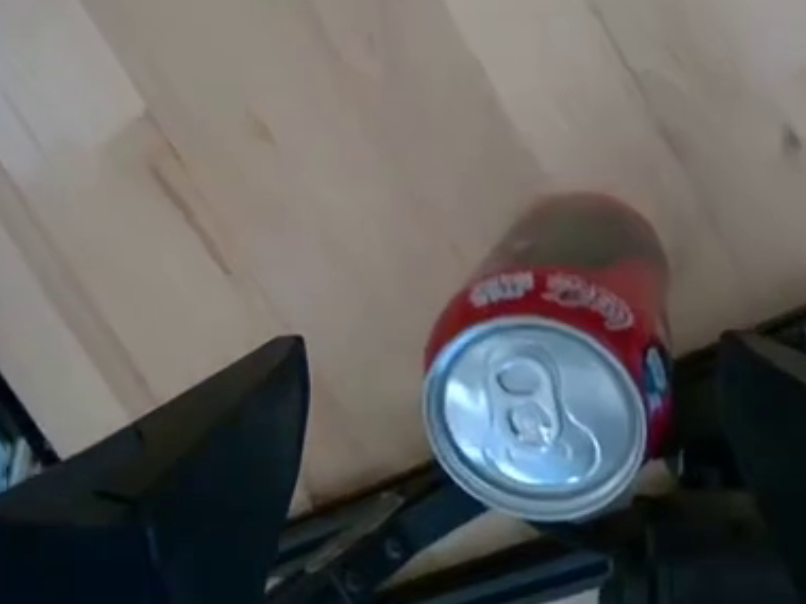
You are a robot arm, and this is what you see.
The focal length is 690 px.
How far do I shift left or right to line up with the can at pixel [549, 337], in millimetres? Right 13 millimetres.
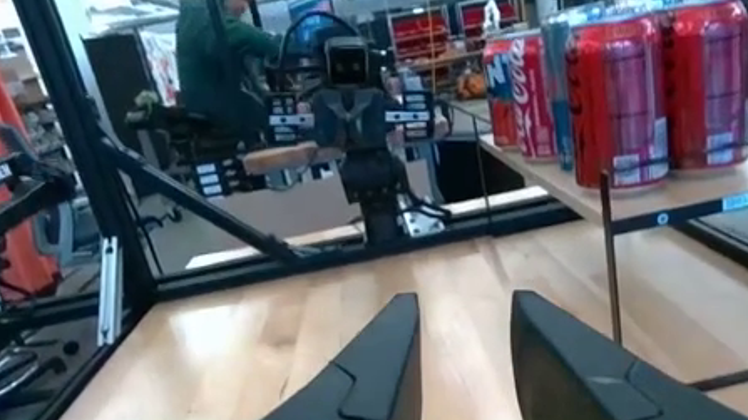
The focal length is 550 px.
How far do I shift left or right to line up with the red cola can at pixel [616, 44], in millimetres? Right 123 millimetres.
